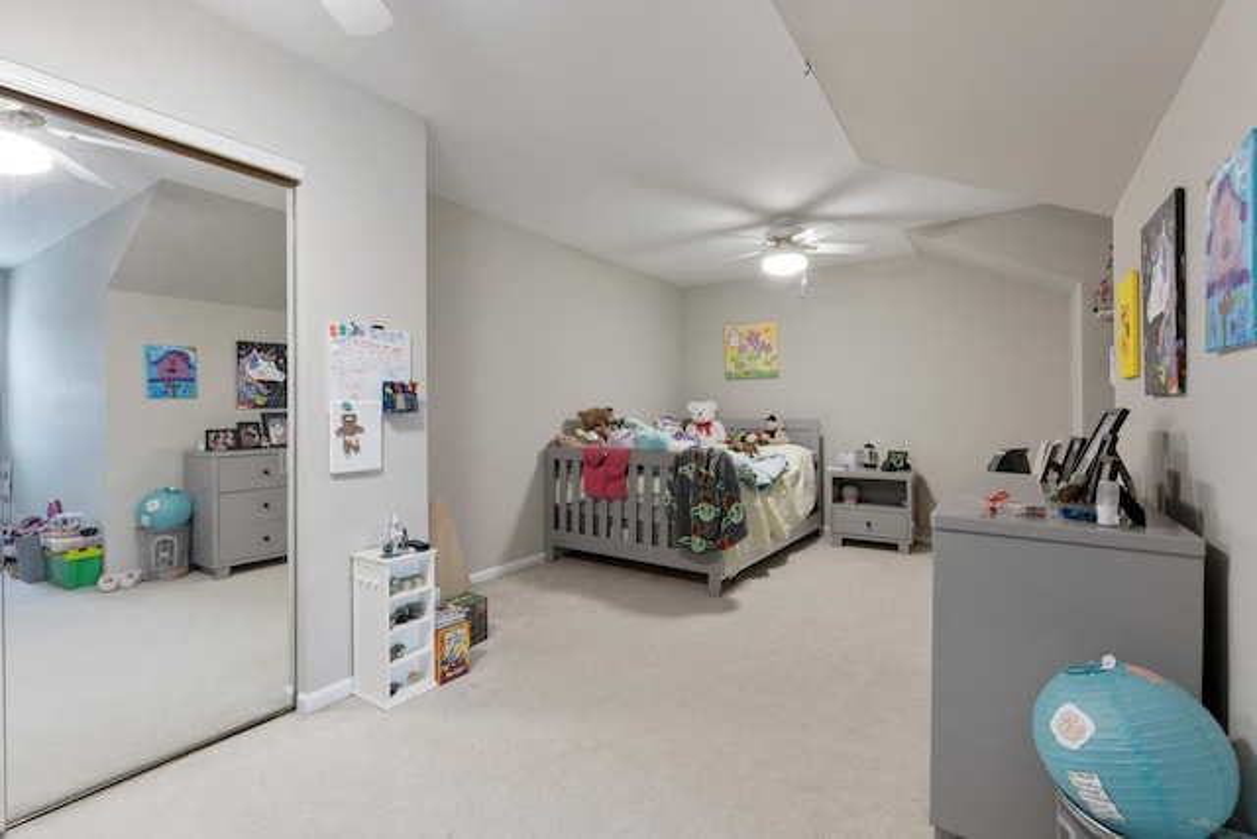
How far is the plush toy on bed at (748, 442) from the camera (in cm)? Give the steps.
Opposite edges: (727, 443), (768, 443)
True size: about 37.1 cm
Size in the image = 768 - 727 = 41 px
Focal length: about 570 px
Depth = focal length * true size / size in the image = 570 * 37.1 / 41 = 515.8 cm
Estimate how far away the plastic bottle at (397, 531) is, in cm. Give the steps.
Opposite edges: (399, 516), (394, 554)
True size: about 15.6 cm
Size in the image = sqrt((399 - 394)^2 + (554 - 516)^2) = 38 px
Depth = focal length * true size / size in the image = 570 * 15.6 / 38 = 234.0 cm
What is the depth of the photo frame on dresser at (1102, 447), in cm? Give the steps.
Opposite edges: (1120, 407), (1081, 486)
True size: about 26.7 cm
Size in the image = sqrt((1120 - 1081)^2 + (486 - 407)^2) = 88 px
Depth = focal length * true size / size in the image = 570 * 26.7 / 88 = 172.9 cm
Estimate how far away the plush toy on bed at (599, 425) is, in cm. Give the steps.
Opposite edges: (577, 427), (616, 427)
True size: about 31.3 cm
Size in the image = 616 - 577 = 39 px
Depth = focal length * true size / size in the image = 570 * 31.3 / 39 = 457.5 cm
